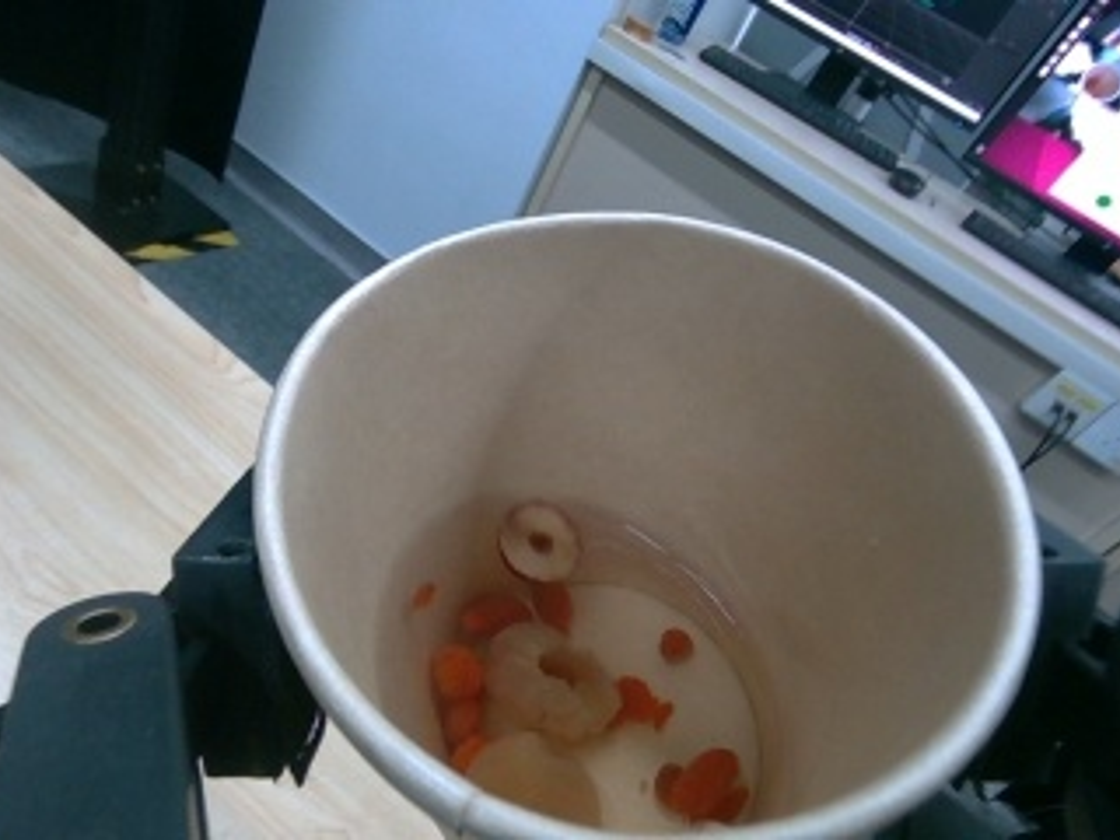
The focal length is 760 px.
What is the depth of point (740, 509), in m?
0.111
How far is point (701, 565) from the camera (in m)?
0.123
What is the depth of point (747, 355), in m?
0.098
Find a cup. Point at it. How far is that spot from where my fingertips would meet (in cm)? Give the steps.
Where the fingertips would meet: at (586, 464), depth ≈ 11.2 cm
Cup: at (628, 365), depth ≈ 11.0 cm
Forward = object depth - fingertip depth = 11.0 - 11.2 = -0.2 cm
Right of the fingertips ≈ 0.6 cm
Down from the fingertips ≈ -1.4 cm
Straight-line distance = sqrt(forward^2 + right^2 + down^2) = sqrt((-0.2)^2 + 0.6^2 + (-1.4)^2) = 1.5 cm
